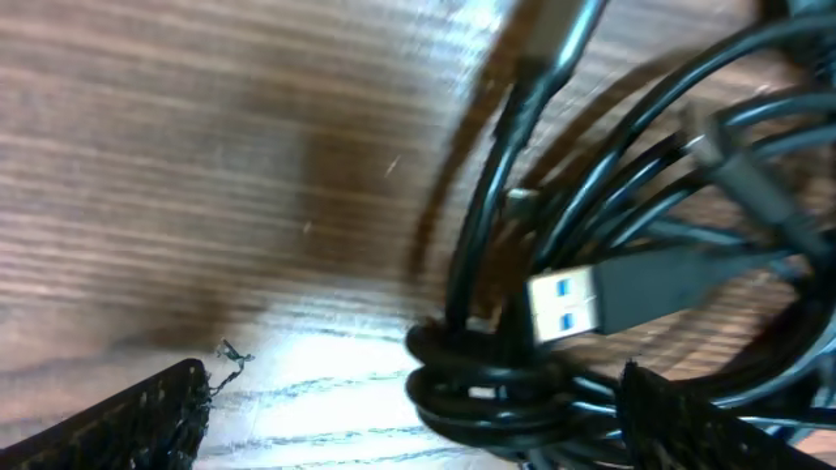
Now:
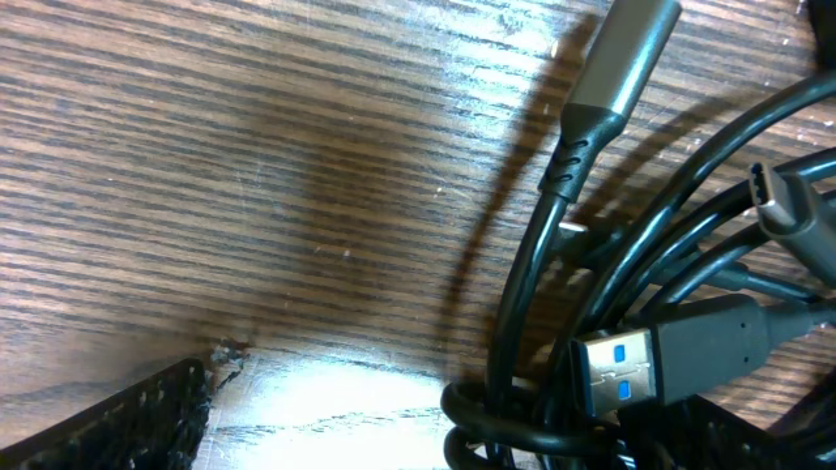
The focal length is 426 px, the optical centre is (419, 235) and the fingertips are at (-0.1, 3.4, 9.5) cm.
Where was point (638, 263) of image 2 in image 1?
[586, 207]
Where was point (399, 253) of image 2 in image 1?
[359, 229]
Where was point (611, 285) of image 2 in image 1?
[561, 228]
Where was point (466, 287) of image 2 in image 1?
[424, 258]
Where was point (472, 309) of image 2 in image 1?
[431, 278]
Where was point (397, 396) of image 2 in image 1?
[368, 360]
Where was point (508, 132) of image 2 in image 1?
[456, 107]
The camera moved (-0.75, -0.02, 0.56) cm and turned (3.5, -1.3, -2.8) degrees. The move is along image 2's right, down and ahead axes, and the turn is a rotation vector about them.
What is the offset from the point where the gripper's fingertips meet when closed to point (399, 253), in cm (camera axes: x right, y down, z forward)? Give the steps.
Match in image 1: (359, 229)
Lens distortion: small
Without the rotation = (359, 229) rotated by (-3.5, 1.3, 2.8) degrees = (369, 252)
Shift in x = 369 - 399 = -30 px
Pixels from centre = 369 - 419 = -50 px
Depth = (focal length * move right - pixels from centre * move ahead) / shift = (426 * (-0.75) - (-50) * 0.56) / (-30) = (-319.5 - (-28)) / (-30) = -291.5 / (-30) = 9.7 cm
Right of the camera = (x - centre x) * depth / focal length = (399 - 419) * 9.7 / 426 = -0.5 cm
Down from the camera = (y - centre y) * depth / focal length = (253 - 235) * 9.7 / 426 = 0.4 cm
Offset = (right, down, depth) - fingertips = (-0.5, 0.4, 9.7) - (-0.1, 3.4, 9.5) = (-0.4, -3.0, 0.2) cm
Would the fingertips close on that exact spot? no
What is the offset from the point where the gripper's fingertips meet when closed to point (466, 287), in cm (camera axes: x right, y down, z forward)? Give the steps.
Match in image 1: (424, 258)
Lens distortion: small
Without the rotation = (424, 258) rotated by (-3.5, 1.3, 2.8) degrees = (432, 285)
Shift in x = 432 - 466 = -34 px
Pixels from centre = 432 - 419 = 13 px
Depth = (focal length * move right - pixels from centre * move ahead) / shift = (426 * (-0.75) - 13 * 0.56) / (-34) = (-319.5 - 7.28) / (-34) = -326.78 / (-34) = 9.6 cm
Right of the camera = (x - centre x) * depth / focal length = (466 - 419) * 9.6 / 426 = 1.1 cm
Down from the camera = (y - centre y) * depth / focal length = (287 - 235) * 9.6 / 426 = 1.2 cm
Offset = (right, down, depth) - fingertips = (1.1, 1.2, 9.6) - (-0.1, 3.4, 9.5) = (1.2, -2.2, 0.1) cm
Would the fingertips close on that exact spot? no
